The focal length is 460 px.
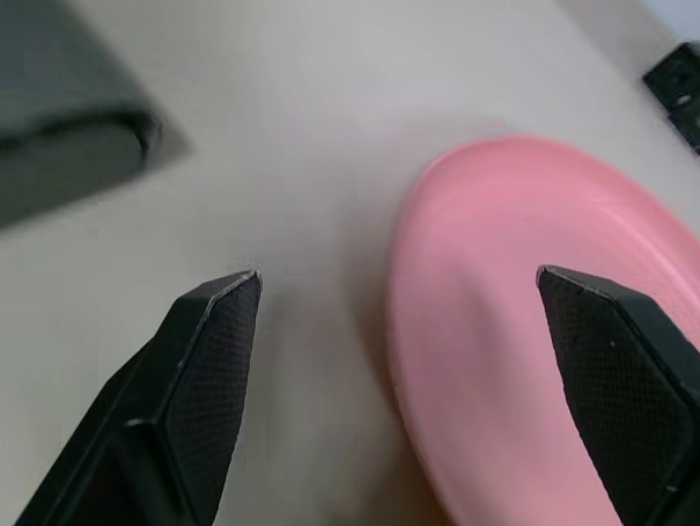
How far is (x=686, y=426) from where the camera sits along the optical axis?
0.059 metres

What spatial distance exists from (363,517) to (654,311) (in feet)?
0.291

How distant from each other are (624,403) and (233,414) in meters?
0.064

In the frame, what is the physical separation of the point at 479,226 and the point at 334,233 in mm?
66

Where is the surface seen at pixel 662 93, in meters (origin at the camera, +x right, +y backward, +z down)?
(0.249, -0.358, -0.135)

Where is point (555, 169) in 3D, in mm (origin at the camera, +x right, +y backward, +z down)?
(105, -230, -47)

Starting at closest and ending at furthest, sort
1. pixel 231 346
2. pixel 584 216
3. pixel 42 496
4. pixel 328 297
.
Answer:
pixel 42 496 → pixel 231 346 → pixel 328 297 → pixel 584 216

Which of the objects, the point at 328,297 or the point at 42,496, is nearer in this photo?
the point at 42,496

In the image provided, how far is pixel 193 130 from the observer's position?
15.9 centimetres

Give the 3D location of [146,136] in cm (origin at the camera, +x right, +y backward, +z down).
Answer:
(-6.2, -13.8, -3.9)

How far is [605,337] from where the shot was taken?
7.6 cm

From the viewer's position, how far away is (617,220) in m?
0.243

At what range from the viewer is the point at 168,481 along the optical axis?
6.2cm

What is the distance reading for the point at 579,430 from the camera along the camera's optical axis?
85 mm

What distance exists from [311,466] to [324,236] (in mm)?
74

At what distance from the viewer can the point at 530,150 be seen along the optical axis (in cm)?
22.0

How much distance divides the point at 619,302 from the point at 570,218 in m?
0.173

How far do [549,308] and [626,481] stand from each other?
3.9 cm

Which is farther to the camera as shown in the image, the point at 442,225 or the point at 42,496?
the point at 442,225

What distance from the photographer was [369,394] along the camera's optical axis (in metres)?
0.138

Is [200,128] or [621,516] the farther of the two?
[200,128]

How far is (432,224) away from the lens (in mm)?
175

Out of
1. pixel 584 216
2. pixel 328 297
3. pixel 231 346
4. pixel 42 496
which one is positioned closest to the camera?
pixel 42 496
